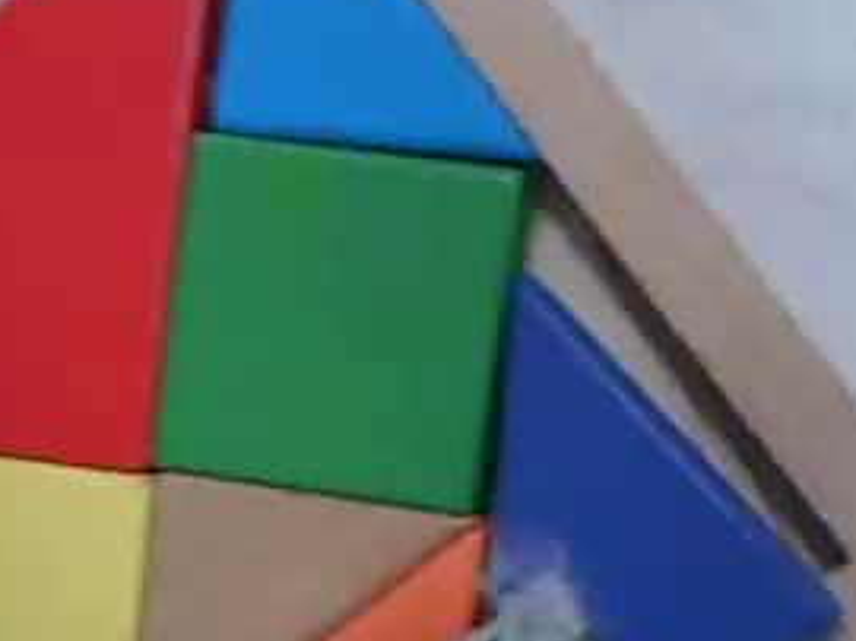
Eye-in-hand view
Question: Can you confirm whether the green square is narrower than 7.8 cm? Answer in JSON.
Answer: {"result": true}

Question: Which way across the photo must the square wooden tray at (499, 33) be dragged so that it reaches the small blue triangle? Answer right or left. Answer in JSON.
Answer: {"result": "left"}

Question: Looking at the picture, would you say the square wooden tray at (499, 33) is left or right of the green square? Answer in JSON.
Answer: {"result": "right"}

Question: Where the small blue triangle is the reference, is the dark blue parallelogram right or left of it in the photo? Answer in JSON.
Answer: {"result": "right"}

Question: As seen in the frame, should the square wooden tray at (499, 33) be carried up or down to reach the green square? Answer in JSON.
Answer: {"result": "down"}

